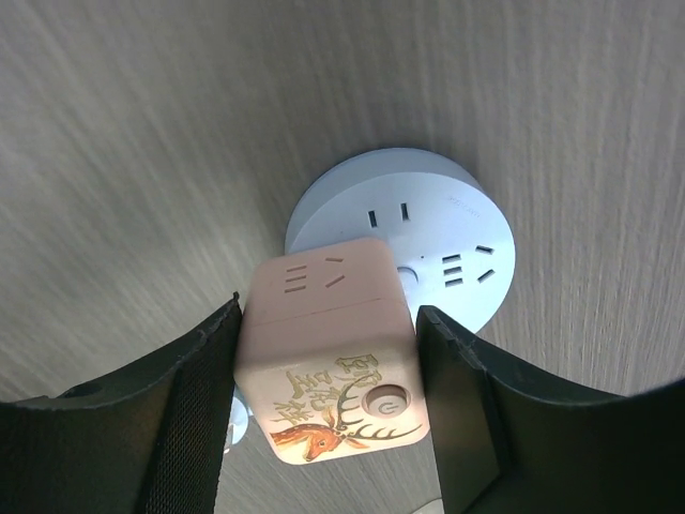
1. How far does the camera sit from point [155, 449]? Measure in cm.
7.4 centimetres
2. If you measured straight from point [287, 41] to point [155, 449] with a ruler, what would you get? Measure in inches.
5.4 inches
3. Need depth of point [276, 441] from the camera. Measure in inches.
5.3 inches
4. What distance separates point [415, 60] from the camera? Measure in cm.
16.3 centimetres
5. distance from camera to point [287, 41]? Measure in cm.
15.2 centimetres
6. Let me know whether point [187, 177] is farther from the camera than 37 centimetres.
no
